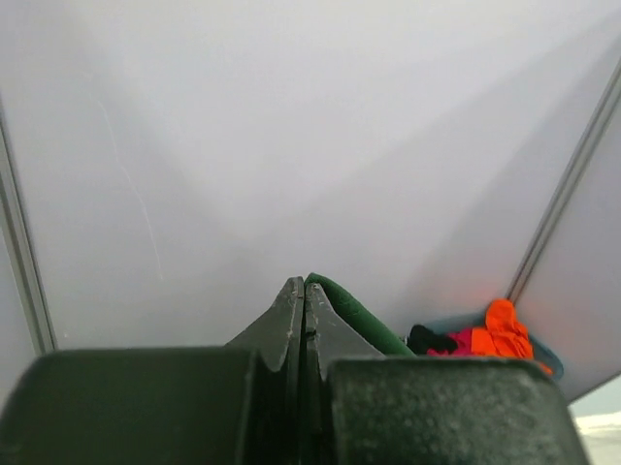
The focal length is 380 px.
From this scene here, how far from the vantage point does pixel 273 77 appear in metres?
0.65

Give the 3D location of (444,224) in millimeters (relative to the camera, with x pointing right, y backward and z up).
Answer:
(323, -918, 29)

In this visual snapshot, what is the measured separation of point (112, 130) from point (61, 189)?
0.14m

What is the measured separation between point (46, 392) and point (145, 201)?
0.73 meters

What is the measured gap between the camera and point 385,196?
2.731ft

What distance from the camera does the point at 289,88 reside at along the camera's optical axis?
0.67m

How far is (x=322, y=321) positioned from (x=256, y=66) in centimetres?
62.8

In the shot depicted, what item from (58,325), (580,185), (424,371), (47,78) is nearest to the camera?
(424,371)

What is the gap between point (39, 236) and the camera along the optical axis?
682mm

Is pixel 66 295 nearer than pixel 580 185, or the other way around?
pixel 66 295

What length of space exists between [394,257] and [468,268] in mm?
241

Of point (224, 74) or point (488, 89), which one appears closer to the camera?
point (224, 74)

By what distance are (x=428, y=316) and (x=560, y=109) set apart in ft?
1.99

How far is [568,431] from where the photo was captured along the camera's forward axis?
0.110ft

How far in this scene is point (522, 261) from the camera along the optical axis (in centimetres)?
105.9

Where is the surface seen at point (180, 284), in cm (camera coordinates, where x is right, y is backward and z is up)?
(-28.2, -81.2, -10.4)

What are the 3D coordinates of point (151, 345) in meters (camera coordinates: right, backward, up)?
(-0.373, -0.876, -0.255)

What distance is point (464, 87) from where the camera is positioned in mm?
748

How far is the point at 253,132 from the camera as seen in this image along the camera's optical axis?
687mm

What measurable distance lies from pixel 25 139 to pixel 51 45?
15.7 centimetres

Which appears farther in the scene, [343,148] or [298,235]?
[298,235]

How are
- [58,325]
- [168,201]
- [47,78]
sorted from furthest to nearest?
[58,325]
[168,201]
[47,78]

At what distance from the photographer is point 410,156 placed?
799 millimetres
